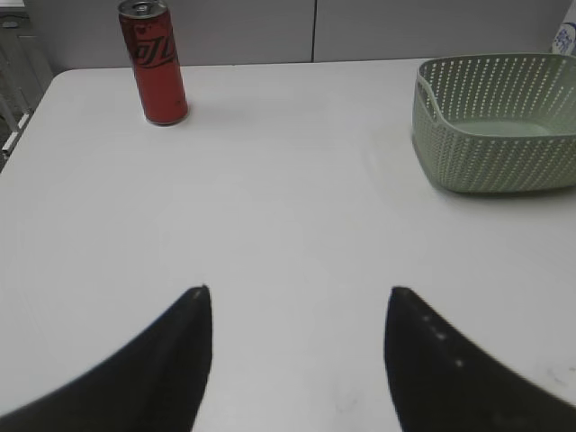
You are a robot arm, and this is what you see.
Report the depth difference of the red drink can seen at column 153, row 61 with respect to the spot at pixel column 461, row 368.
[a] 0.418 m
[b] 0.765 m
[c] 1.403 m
a
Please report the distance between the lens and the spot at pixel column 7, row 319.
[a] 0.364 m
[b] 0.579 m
a
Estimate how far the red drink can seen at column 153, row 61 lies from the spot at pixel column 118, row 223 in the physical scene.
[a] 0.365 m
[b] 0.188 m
b
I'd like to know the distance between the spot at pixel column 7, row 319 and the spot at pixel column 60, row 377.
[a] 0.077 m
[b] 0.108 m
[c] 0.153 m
a
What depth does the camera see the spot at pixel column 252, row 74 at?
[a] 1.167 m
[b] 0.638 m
b
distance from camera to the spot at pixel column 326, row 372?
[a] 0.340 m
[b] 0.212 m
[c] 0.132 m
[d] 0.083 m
a
